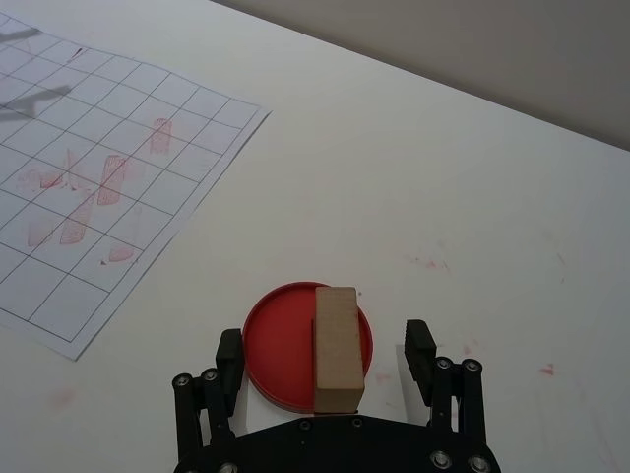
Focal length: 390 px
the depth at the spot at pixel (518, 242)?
Around 253 millimetres

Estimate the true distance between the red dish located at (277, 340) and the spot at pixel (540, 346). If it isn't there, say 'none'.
Around 146 millimetres

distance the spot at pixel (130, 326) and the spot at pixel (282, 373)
Around 80 millimetres

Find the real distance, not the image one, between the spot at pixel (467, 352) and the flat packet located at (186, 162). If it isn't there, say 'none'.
none

